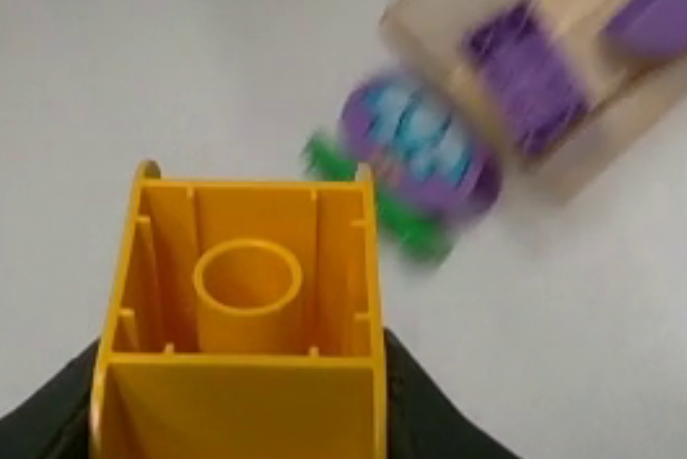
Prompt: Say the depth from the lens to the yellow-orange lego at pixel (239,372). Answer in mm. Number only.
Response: 109

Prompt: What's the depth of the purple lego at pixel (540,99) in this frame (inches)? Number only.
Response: 14.8

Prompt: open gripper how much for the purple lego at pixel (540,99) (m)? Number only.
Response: 0.029

